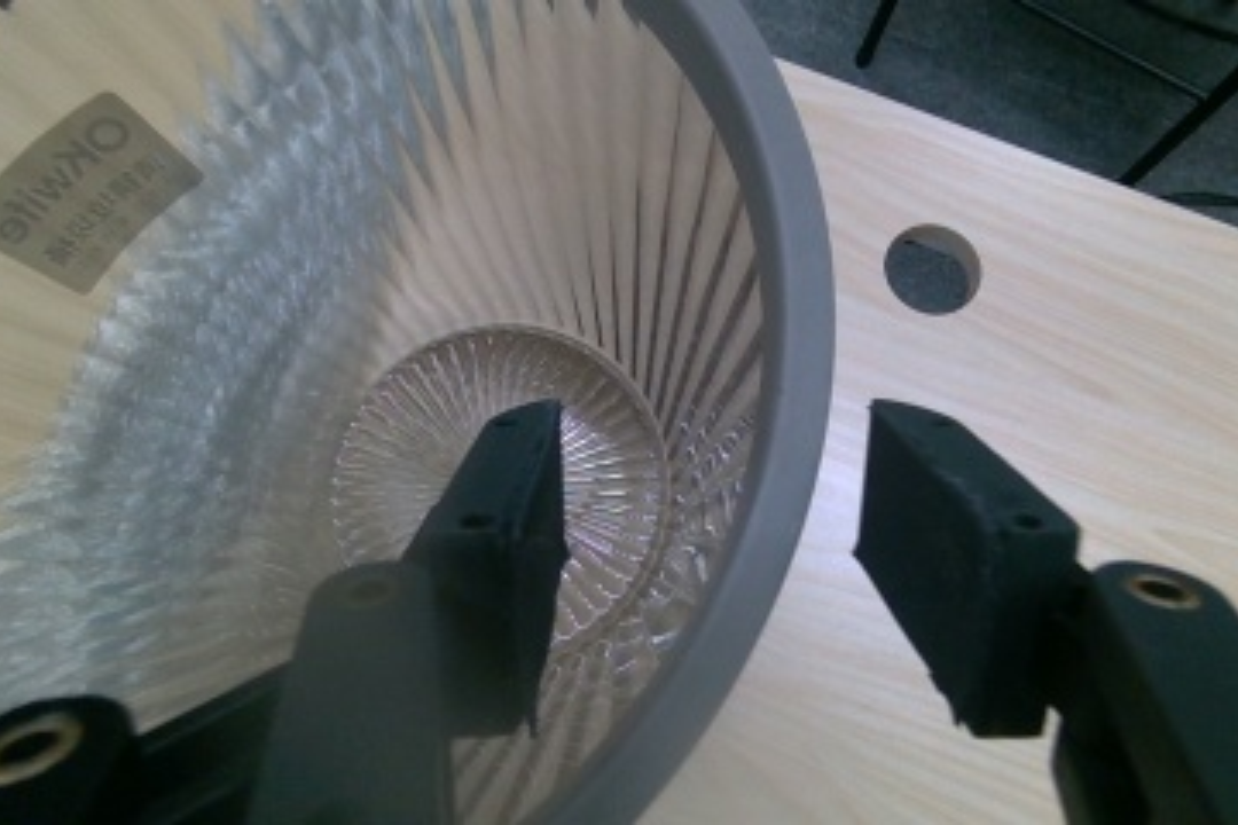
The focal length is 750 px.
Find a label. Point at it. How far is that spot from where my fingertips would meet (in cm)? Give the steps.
Where the fingertips would meet: pixel (708, 455), depth ~ 11.2 cm
Label: pixel (84, 180), depth ~ 19.7 cm
Ahead = object depth - fingertip depth = 19.7 - 11.2 = 8.5 cm
Right of the fingertips ~ -15.9 cm
Down from the fingertips ~ -6.8 cm
Distance = sqrt(ahead**2 + right**2 + down**2) = sqrt(8.5**2 + (-15.9)**2 + (-6.8)**2) = 19.3 cm
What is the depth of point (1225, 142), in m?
1.147
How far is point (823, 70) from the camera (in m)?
1.172
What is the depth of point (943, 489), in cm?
7.9
